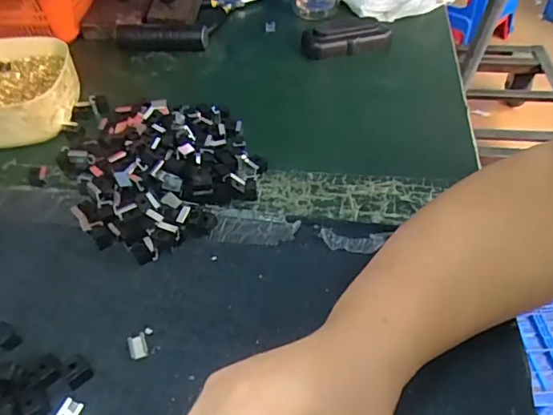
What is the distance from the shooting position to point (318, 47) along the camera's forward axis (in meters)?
0.610

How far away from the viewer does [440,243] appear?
296mm

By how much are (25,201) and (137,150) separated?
111 millimetres

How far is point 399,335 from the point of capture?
25.8 cm

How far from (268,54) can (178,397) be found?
1.486 feet

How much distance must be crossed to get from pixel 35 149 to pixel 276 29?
0.347 meters

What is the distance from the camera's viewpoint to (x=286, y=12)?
2.319 feet

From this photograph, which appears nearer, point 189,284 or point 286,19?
point 189,284

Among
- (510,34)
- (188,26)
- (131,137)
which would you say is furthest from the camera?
(510,34)

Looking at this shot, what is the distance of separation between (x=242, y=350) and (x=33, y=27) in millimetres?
528

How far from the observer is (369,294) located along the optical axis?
0.278 meters

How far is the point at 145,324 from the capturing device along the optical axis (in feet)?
1.174

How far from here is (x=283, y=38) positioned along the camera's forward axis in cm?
66.7

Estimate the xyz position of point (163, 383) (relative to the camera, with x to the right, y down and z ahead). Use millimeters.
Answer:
(-74, 115, 329)

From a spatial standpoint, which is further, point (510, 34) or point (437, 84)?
point (510, 34)

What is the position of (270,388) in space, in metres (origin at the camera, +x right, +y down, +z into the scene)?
(-0.003, 0.078, 0.216)

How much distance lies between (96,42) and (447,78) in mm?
447

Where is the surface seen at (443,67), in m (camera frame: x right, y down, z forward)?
(0.200, -0.168, 0.602)

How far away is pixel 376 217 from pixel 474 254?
5.86 inches

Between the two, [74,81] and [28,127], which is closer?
[28,127]

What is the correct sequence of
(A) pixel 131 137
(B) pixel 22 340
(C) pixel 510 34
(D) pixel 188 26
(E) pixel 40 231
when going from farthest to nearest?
(C) pixel 510 34, (D) pixel 188 26, (A) pixel 131 137, (E) pixel 40 231, (B) pixel 22 340

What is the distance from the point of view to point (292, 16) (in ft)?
2.289

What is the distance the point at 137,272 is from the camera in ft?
1.293
